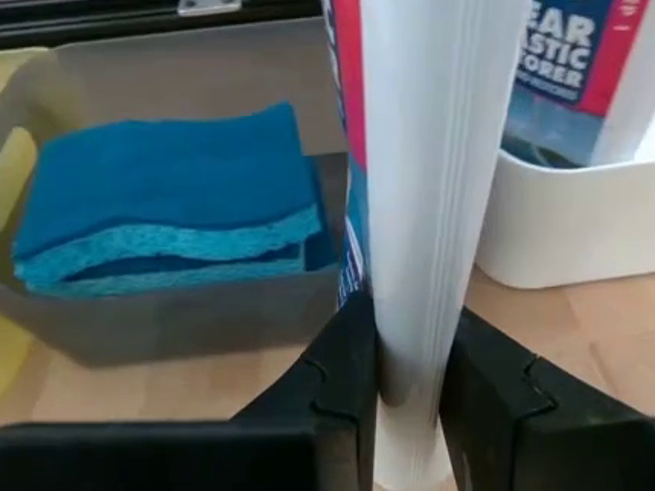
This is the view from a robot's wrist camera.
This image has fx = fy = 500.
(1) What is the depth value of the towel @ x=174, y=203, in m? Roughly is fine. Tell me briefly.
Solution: In camera coordinates, the towel @ x=174, y=203 has a depth of 0.17 metres.
